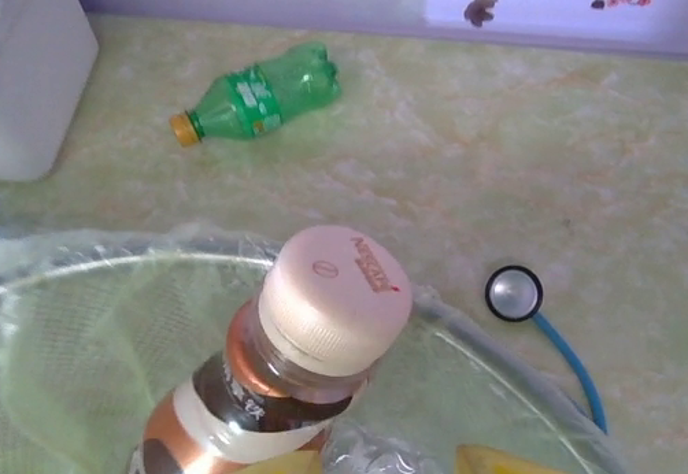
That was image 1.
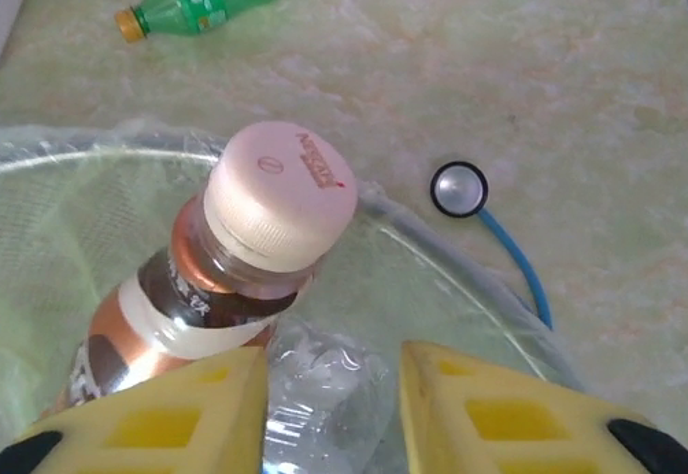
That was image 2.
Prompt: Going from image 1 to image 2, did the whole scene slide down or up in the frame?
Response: up

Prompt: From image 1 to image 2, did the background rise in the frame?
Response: yes

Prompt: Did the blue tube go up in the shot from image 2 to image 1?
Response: no

